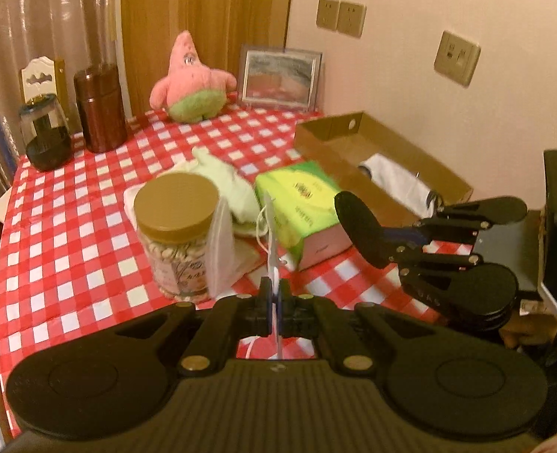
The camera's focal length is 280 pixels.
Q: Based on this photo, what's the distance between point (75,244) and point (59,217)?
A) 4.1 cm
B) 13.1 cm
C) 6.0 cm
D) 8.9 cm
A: D
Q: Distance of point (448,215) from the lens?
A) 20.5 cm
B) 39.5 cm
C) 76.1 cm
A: A
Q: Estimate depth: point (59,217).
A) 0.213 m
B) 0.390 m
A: B
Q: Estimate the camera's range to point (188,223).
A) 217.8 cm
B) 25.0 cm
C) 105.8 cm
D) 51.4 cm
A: B
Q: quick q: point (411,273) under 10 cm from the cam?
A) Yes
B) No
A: B
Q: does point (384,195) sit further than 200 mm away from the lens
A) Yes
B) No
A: A
